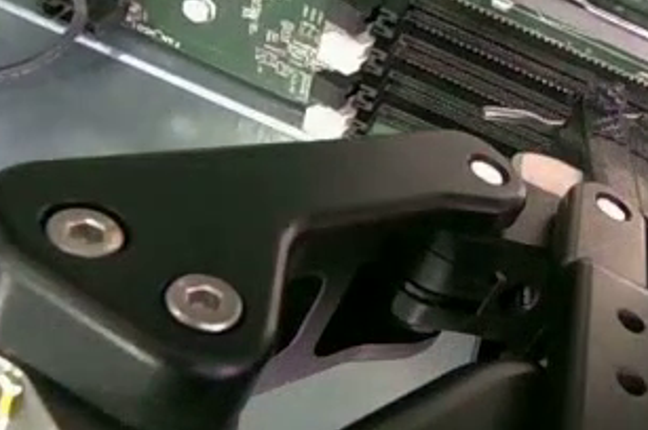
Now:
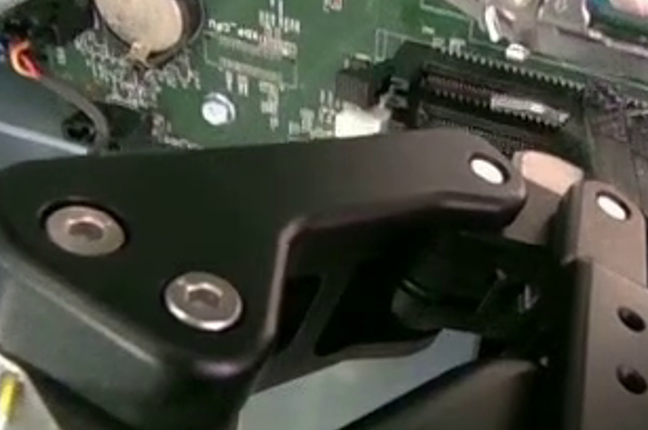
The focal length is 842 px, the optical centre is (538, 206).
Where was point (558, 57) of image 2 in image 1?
[538, 12]
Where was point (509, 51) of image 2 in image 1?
[495, 0]
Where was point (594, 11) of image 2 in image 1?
out of view
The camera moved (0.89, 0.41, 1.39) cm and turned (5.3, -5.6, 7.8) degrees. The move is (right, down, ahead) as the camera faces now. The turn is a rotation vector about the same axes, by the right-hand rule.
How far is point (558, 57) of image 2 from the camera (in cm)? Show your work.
Same point in image 1: (538, 12)
Lens distortion: small
With the camera's turn undone = (538, 12) rotated by (-5.3, 5.6, -7.8) degrees = (599, 88)
Disparity in x = 599 − 558 = 41 px
Pixels from centre = 599 − 538 = 61 px
Depth = (focal length × move right − pixels from centre × move ahead) ÷ disparity = (842 × 0.89 − 61 × 1.39) ÷ 41 = (749.38 − 84.79) ÷ 41 = 664.59 ÷ 41 = 16.2 cm
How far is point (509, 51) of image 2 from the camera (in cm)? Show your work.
Same point in image 1: (495, 0)
Lens distortion: small
With the camera's turn undone = (495, 0) rotated by (-5.3, 5.6, -7.8) degrees = (555, 83)
Disparity in x = 555 − 509 = 46 px
Pixels from centre = 555 − 538 = 17 px
Depth = (focal length × move right − pixels from centre × move ahead) ÷ disparity = (842 × 0.89 − 17 × 1.39) ÷ 46 = (749.38 − 23.63) ÷ 46 = 725.75 ÷ 46 = 15.8 cm
